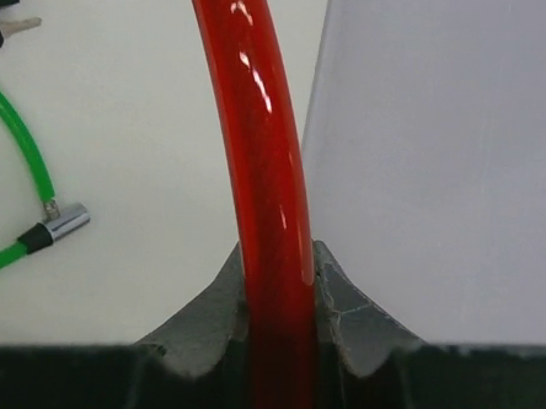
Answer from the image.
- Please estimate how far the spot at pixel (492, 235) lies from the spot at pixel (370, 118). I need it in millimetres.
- Approx. 217 millimetres.
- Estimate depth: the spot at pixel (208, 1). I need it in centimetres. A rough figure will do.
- Approx. 10 centimetres.
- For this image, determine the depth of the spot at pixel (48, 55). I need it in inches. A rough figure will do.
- Approx. 17 inches.
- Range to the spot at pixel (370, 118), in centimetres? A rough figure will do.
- Approx. 69 centimetres.
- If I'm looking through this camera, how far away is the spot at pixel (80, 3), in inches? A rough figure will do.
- Approx. 18 inches.
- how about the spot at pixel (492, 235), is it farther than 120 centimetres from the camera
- No.
